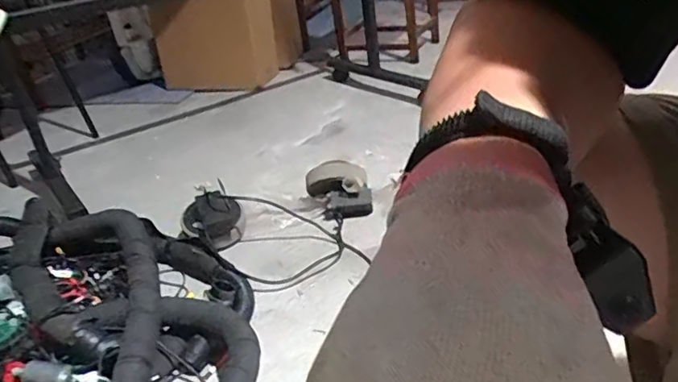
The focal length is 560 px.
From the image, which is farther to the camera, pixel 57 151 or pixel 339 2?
pixel 339 2

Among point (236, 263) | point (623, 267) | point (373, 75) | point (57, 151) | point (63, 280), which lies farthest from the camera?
point (373, 75)

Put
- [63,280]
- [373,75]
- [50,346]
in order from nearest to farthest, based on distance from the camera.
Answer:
[50,346]
[63,280]
[373,75]

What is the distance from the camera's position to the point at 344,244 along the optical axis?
1251 millimetres

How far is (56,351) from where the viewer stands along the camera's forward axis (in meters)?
0.892

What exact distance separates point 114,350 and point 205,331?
15.0 cm

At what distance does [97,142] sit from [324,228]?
975 mm

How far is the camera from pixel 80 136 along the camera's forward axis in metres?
1.888

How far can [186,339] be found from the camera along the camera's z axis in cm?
93.8

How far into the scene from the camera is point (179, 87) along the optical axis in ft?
7.392

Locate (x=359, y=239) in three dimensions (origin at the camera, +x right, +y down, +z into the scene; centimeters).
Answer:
(4.6, 10.9, 126.6)

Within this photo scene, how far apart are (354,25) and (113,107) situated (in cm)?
117.8

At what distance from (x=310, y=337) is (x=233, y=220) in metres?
0.397

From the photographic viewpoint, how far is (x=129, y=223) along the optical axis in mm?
1180

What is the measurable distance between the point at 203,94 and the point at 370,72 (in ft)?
2.195

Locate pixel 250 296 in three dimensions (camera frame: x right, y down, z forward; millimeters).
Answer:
(-168, 201, 1077)

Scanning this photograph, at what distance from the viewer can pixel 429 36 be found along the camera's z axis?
8.644 ft

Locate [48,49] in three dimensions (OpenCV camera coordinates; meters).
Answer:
(-0.955, -0.465, 1.854)

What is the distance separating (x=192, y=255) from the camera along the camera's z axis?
118.8 cm

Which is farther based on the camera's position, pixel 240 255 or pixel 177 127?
pixel 177 127

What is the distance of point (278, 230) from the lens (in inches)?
52.77

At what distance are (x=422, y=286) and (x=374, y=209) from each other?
114.9cm

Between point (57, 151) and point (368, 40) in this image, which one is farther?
point (368, 40)
